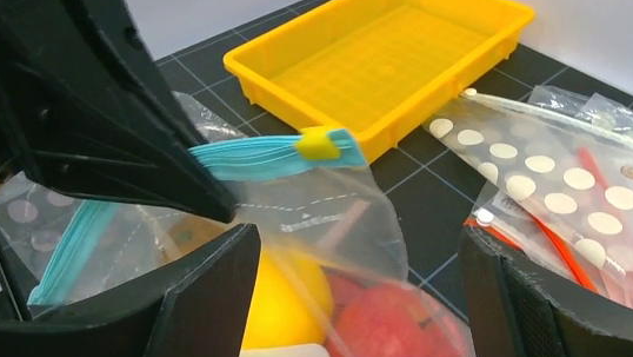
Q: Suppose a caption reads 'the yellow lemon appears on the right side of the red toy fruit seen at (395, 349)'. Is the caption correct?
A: no
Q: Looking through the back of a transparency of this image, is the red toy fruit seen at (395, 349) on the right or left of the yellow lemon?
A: left
